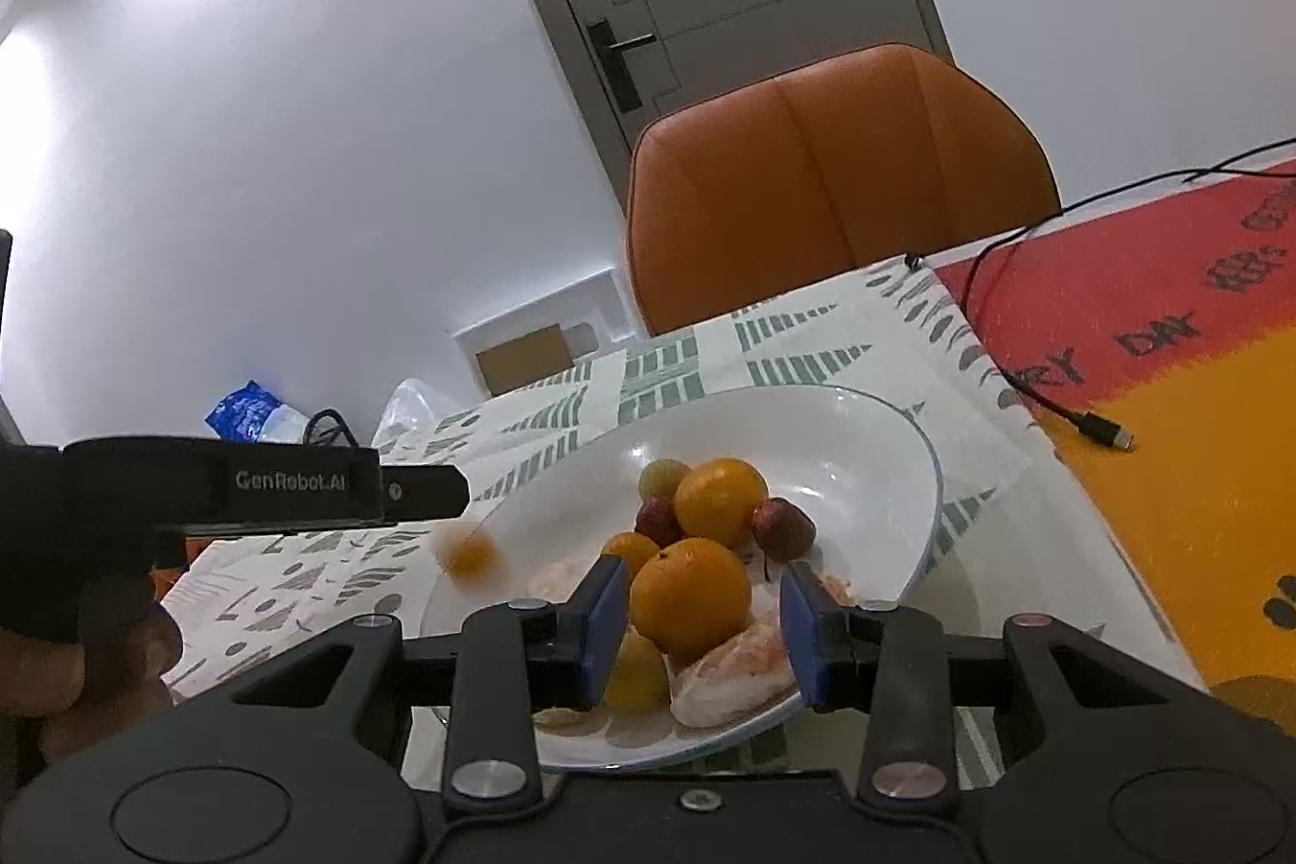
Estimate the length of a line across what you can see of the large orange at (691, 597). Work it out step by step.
True span ~ 4.2 cm
Edges: (638, 632), (743, 564)
Span in the image = sqrt((743 - 638)**2 + (632 - 564)**2) = 125 px
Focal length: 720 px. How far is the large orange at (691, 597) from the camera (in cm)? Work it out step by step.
Depth = focal length * true span / span in the image = 720 * 4.2 / 125 = 24.2 cm
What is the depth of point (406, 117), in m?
1.560
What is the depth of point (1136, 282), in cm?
36.6
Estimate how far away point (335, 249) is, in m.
1.698
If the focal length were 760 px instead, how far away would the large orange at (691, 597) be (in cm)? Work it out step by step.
Depth = focal length * true span / span in the image = 760 * 4.2 / 125 = 25.5 cm
